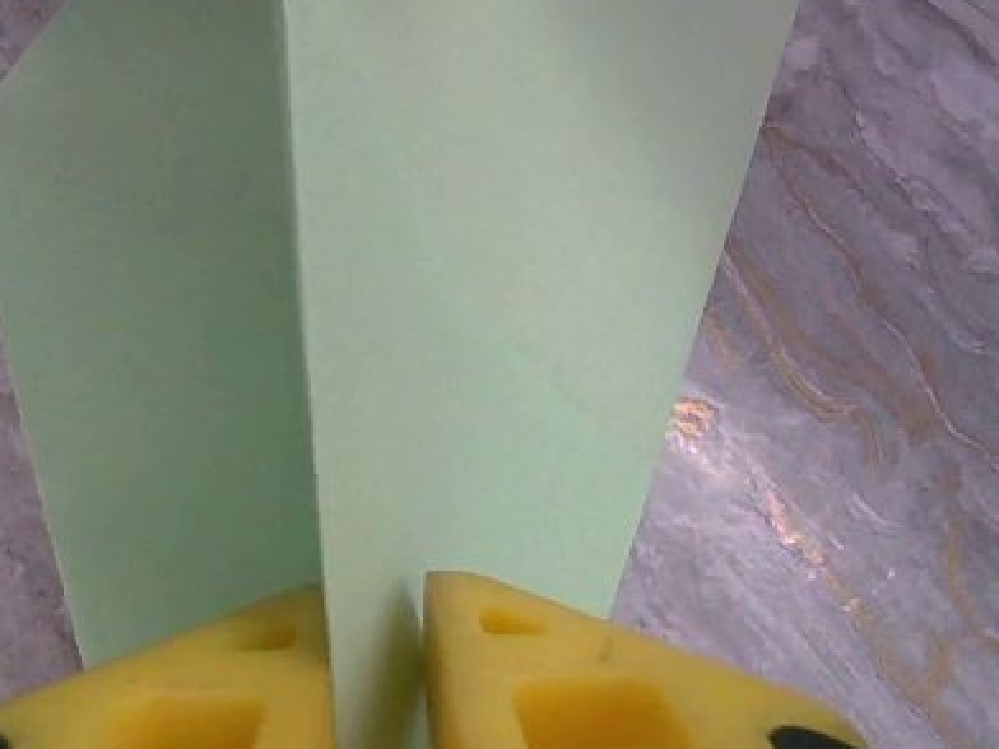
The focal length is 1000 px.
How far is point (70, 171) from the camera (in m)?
0.13
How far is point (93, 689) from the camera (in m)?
0.07
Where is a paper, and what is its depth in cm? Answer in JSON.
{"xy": [510, 77], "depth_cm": 13.5}
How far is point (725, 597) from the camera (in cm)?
12.9
